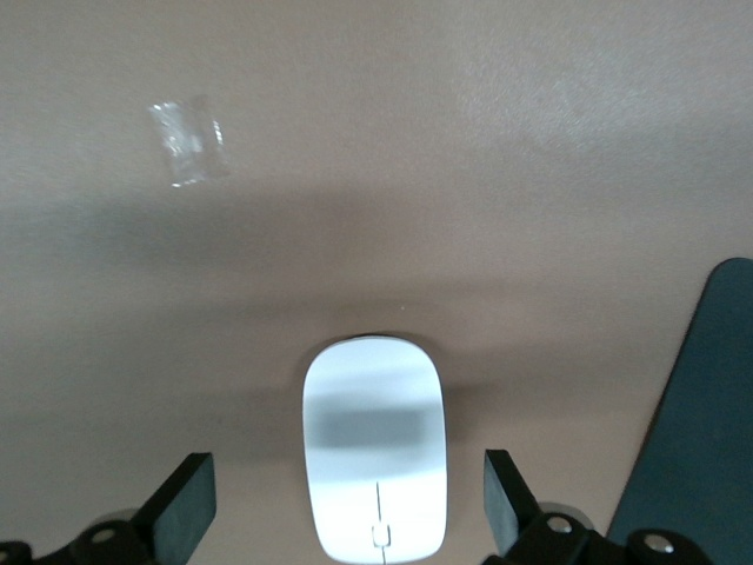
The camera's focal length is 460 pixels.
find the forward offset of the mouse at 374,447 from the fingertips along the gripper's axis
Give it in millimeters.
26 mm.
